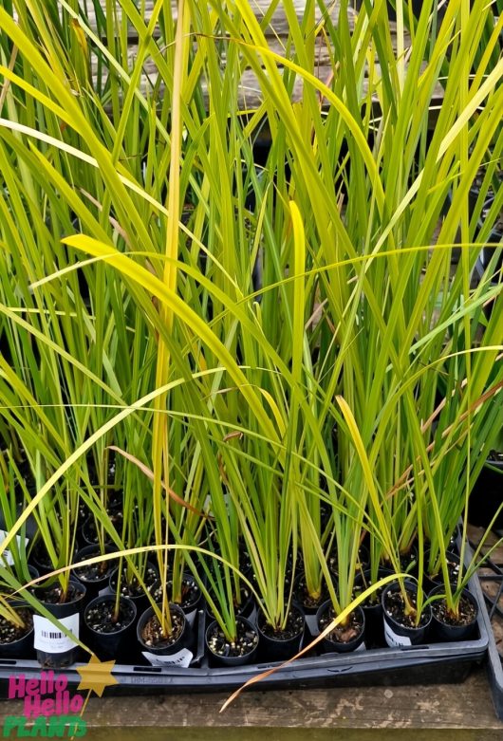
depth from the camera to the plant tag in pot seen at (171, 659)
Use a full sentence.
Along the camera's viewing axis, the plant tag in pot seen at (171, 659) is 99.1 centimeters out.

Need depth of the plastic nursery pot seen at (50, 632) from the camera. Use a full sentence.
Measured from the camera, the plastic nursery pot seen at (50, 632) is 98.1 centimeters away.

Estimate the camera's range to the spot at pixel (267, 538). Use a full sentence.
The spot at pixel (267, 538) appears at a camera distance of 97.9 centimeters.

